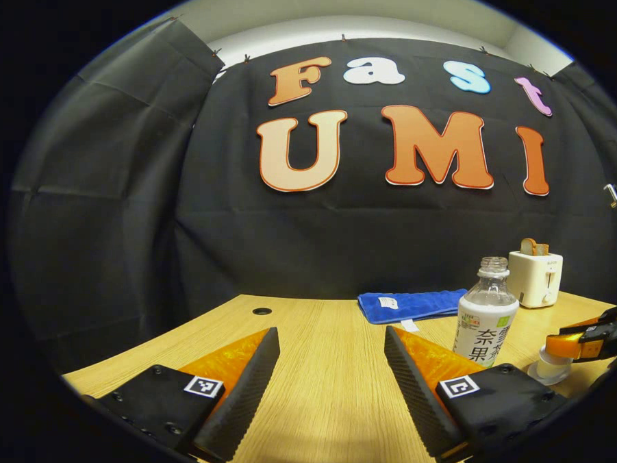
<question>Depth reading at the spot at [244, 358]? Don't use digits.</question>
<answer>One hundred three millimetres</answer>
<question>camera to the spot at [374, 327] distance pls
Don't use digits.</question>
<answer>Four hundred fifty-nine millimetres</answer>
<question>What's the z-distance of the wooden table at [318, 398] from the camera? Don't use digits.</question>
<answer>Two hundred fifteen millimetres</answer>
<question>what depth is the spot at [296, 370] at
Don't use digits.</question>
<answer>Two hundred ninety-one millimetres</answer>
